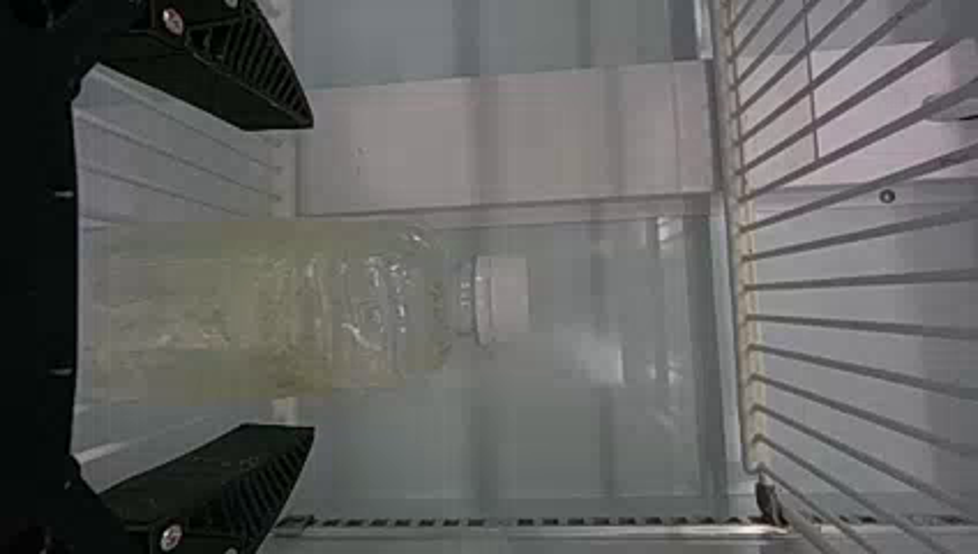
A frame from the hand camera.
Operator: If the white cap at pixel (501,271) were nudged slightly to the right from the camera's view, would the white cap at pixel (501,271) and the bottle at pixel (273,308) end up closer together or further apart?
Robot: further apart
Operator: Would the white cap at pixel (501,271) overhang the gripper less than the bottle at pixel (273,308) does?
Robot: yes
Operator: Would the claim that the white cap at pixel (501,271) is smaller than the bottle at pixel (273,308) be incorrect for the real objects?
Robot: no
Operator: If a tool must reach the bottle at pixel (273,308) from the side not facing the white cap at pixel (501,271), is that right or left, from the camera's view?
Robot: left
